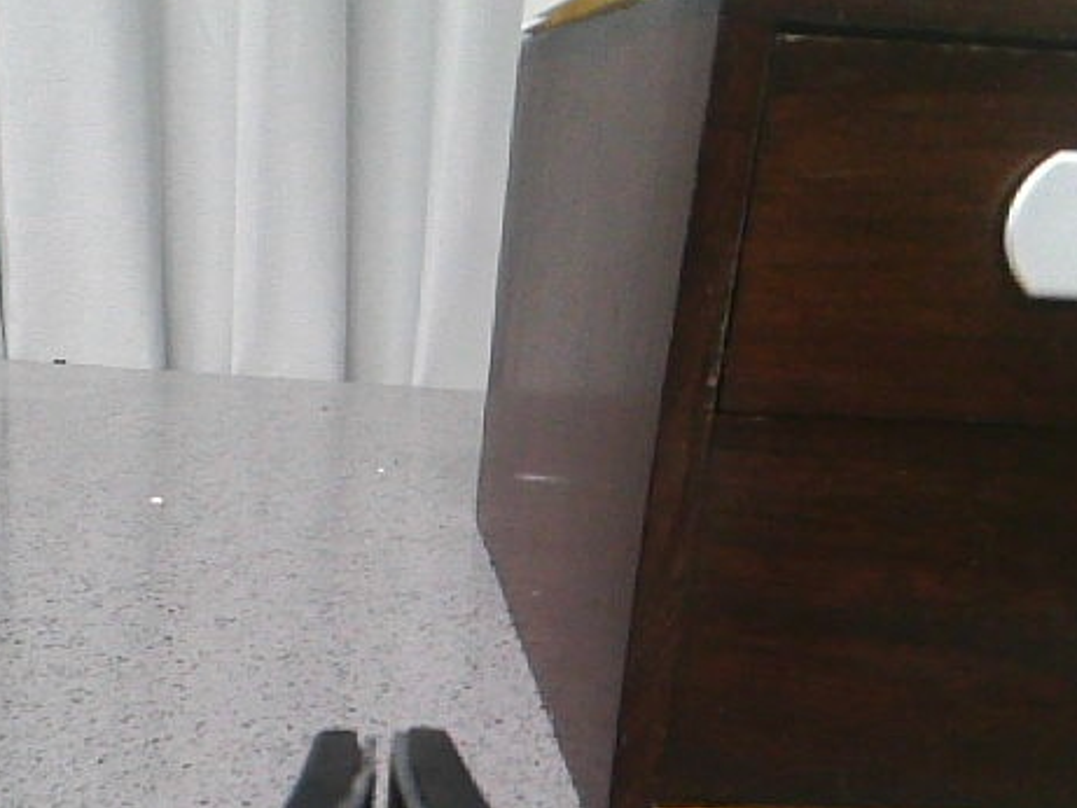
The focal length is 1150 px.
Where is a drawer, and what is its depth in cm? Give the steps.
Position in the image: (879, 304)
Edge pixels: (924, 417), (939, 43)
Apparent size = √((939 − 924)² + (417 − 43)²) = 374 px
True size ≈ 7.9 cm
Depth = focal length × true size ÷ apparent size = 1150 × 7.9 ÷ 374 = 24.3 cm
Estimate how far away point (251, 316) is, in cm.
76.7
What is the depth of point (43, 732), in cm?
33.6
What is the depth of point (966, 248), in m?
0.252
